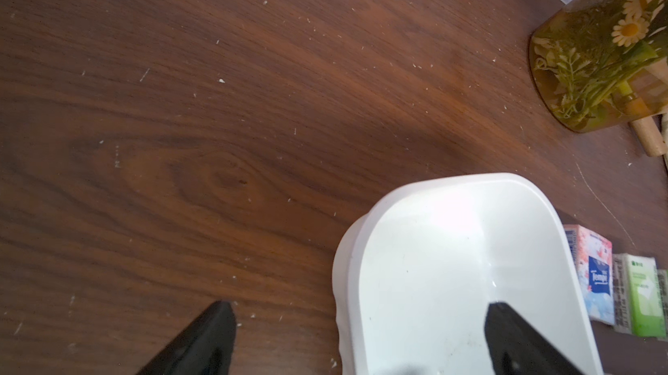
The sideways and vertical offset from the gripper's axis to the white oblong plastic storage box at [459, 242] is 0.08 m right and 0.08 m down.
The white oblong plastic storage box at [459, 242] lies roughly 0.15 m from the fingertips.
